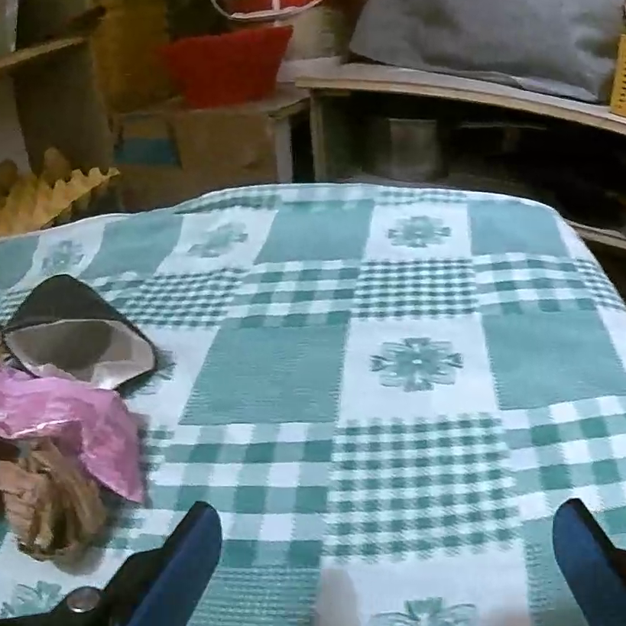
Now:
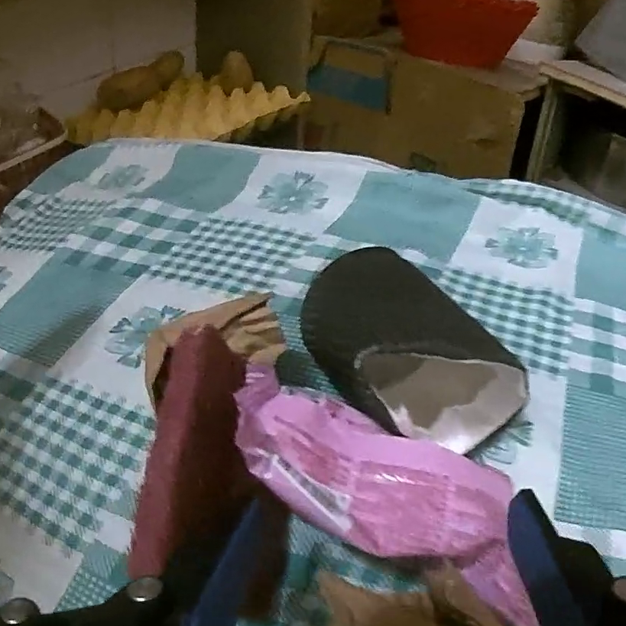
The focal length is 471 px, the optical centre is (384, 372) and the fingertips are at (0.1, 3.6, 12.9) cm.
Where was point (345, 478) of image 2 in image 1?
[7, 405]
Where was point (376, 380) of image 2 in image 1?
[23, 352]
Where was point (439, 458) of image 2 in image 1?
[55, 384]
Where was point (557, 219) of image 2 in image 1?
[252, 210]
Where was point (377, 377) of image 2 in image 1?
[23, 350]
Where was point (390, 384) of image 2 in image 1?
[36, 350]
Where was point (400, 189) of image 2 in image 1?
[128, 230]
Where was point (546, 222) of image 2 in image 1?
[240, 215]
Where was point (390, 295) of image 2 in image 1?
[47, 297]
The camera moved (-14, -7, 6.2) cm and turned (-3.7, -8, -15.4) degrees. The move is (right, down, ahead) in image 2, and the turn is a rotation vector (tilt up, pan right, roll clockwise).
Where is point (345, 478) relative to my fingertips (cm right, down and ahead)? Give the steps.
Match in image 1: (7, 405)
Lens distortion: too large to triangulate
Depth ≈ 12.3 cm
Right of the camera = (x − centre x) × depth ÷ focal length = (345 − 384) × 12.3 ÷ 471 = -1.0 cm
Down from the camera = (y − centre y) × depth ÷ focal length = (478 − 372) × 12.3 ÷ 471 = 2.8 cm
From the fingertips = (right, down, depth) − fingertips = (-1.0, 2.8, 12.3) − (0.1, 3.6, 12.9) = (-1.1, -0.8, -0.6) cm
Between the fingers? yes
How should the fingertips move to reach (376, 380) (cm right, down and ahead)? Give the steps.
Match in image 1: (23, 352)
Lens distortion: too large to triangulate
Depth ≈ 14.3 cm
Right of the camera = (x − centre x) × depth ÷ focal length = (376 − 384) × 14.3 ÷ 471 = -0.2 cm
Down from the camera = (y − centre y) × depth ÷ focal length = (380 − 372) × 14.3 ÷ 471 = 0.2 cm
From the fingertips = (right, down, depth) − fingertips = (-0.2, 0.2, 14.3) − (0.1, 3.6, 12.9) = (-0.3, -3.4, 1.4) cm
Between the fingers? no
